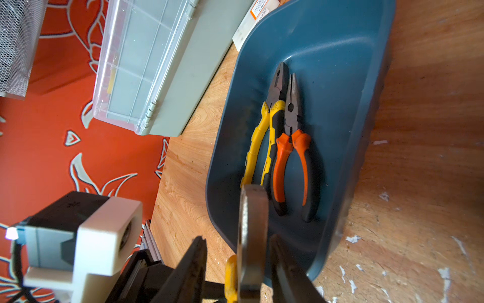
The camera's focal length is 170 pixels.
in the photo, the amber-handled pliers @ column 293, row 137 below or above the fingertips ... Above.
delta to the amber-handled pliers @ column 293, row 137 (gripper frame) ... Right: 6.4 cm, up: 1.0 cm, forward: 12.2 cm.
